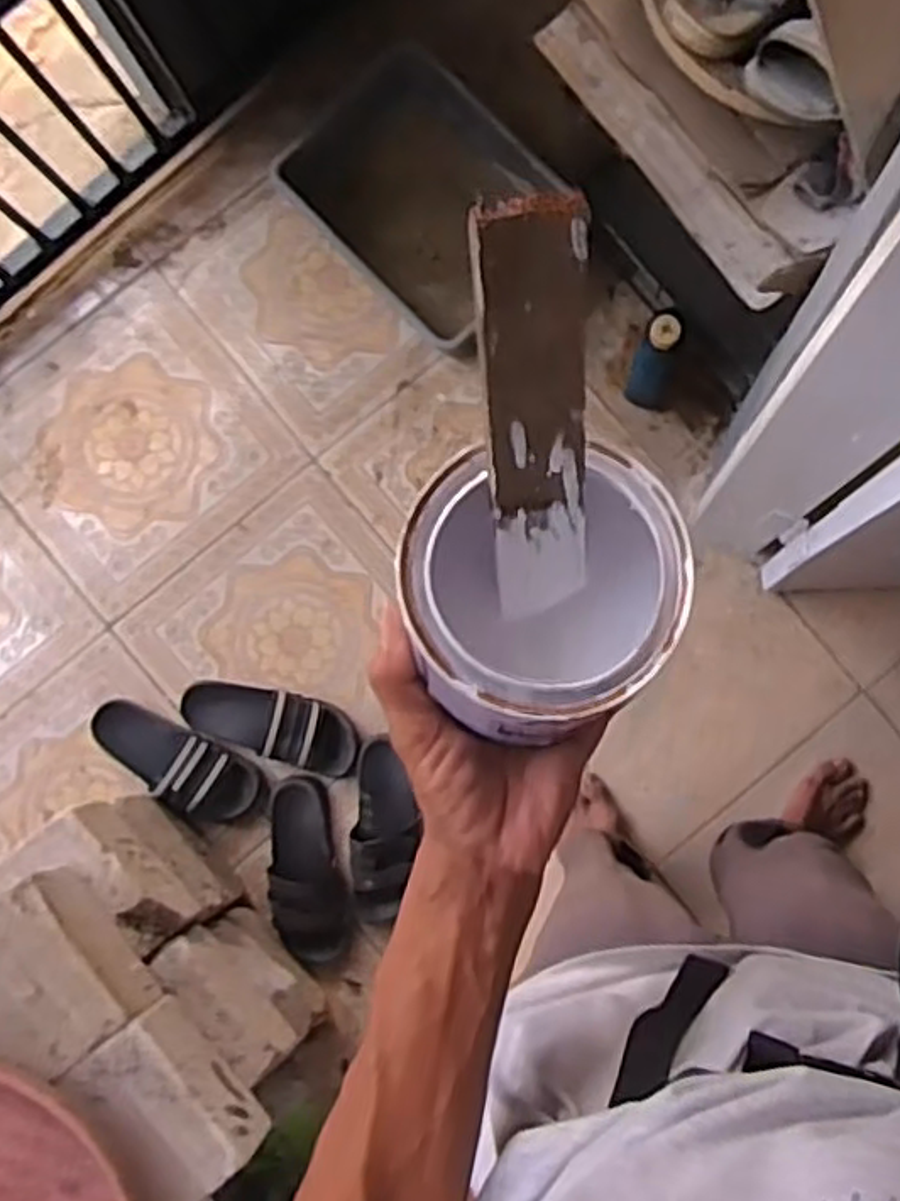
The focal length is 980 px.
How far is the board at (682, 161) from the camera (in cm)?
104.5
